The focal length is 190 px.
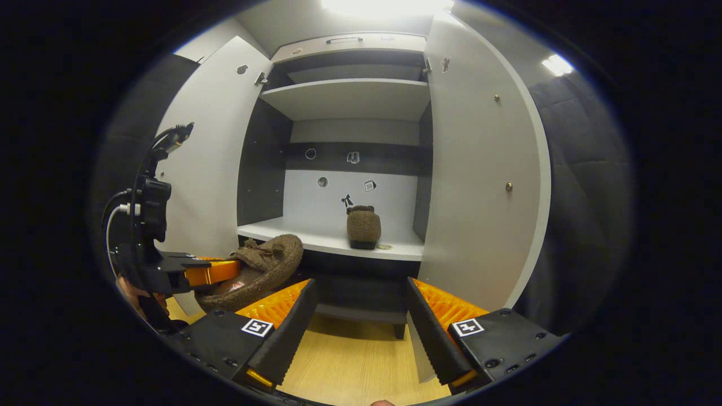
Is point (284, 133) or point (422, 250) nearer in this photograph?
point (422, 250)

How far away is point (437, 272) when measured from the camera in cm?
24.5

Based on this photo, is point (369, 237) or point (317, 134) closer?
point (369, 237)

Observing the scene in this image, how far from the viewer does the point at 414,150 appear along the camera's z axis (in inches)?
22.83

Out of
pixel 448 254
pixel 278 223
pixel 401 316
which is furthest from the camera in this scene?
pixel 278 223

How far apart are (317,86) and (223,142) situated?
0.945 feet

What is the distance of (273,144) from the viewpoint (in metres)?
0.517

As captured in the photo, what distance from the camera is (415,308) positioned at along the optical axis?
105mm

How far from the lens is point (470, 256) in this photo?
164mm

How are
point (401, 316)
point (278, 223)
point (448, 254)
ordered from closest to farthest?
point (448, 254)
point (401, 316)
point (278, 223)

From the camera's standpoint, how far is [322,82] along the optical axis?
0.356 metres

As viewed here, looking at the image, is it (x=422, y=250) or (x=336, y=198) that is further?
(x=336, y=198)

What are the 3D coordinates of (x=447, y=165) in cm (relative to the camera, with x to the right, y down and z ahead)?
(13.4, -7.5, 25.4)

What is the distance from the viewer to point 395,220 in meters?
0.612

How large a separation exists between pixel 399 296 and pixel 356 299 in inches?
4.80

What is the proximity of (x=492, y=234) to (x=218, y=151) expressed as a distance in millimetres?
497

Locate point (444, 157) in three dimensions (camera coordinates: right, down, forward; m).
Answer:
(0.136, -0.094, 0.267)

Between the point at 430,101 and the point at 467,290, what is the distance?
1.696 ft

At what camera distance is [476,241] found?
0.156 metres

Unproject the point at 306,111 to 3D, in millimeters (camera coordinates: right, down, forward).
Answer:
(-193, -379, 522)

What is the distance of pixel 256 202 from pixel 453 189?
1.669 ft

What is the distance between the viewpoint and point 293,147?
0.617 metres

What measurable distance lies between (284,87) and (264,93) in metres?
0.067
